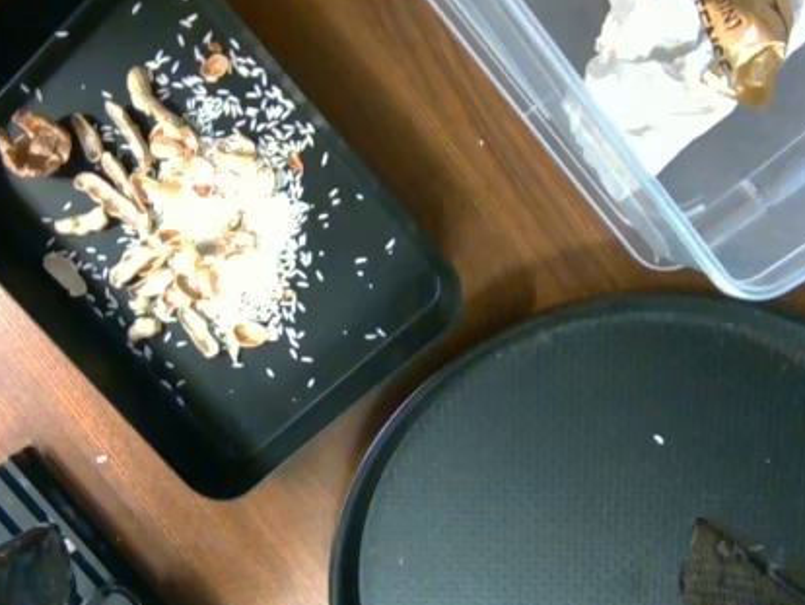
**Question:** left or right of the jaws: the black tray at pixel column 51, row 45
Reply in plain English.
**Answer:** The black tray at pixel column 51, row 45 is positioned to the gripper's left.

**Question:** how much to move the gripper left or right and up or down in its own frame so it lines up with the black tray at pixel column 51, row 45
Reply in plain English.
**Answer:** In the end effector's frame, pointing the fingers straight at the black tray at pixel column 51, row 45 calls for a shift of 18.3 centimeters left and 6.3 centimeters up.

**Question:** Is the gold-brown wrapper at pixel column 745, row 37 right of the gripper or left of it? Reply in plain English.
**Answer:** Relative to the end effector, the gold-brown wrapper at pixel column 745, row 37 falls on the right.

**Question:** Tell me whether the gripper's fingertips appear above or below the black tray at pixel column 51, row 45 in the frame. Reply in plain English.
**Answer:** The gripper's fingertips appear below the black tray at pixel column 51, row 45 in the frame.

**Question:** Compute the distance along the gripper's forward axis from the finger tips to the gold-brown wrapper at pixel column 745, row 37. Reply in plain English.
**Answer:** Projected onto the approach axis, the distance from the fingertips to the gold-brown wrapper at pixel column 745, row 37 comes to 24.5 centimeters.

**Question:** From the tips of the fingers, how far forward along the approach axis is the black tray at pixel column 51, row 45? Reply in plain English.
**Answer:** The along-axis distance from the fingertips to the black tray at pixel column 51, row 45 works out to 30.9 centimeters.

